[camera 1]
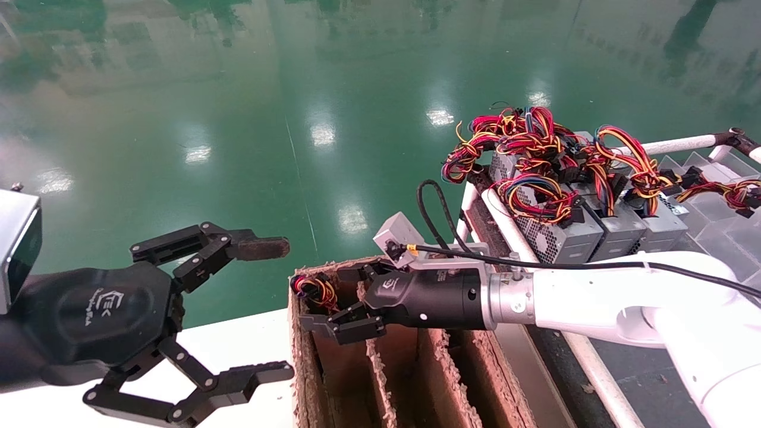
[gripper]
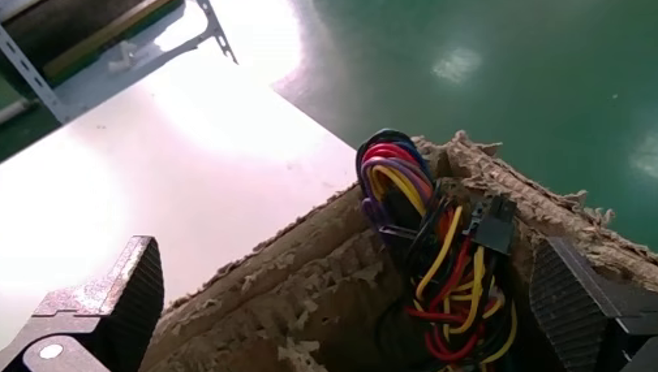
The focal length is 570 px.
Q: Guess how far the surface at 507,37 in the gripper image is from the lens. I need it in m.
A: 1.86 meters
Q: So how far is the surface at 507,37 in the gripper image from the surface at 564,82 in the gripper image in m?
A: 0.30 meters
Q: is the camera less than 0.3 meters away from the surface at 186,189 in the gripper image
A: no
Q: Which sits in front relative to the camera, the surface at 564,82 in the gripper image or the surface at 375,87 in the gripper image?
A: the surface at 564,82 in the gripper image
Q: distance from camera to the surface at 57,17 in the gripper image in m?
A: 1.78 meters
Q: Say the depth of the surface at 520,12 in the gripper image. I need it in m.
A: 1.92 meters
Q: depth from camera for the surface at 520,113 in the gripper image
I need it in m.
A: 1.61 meters
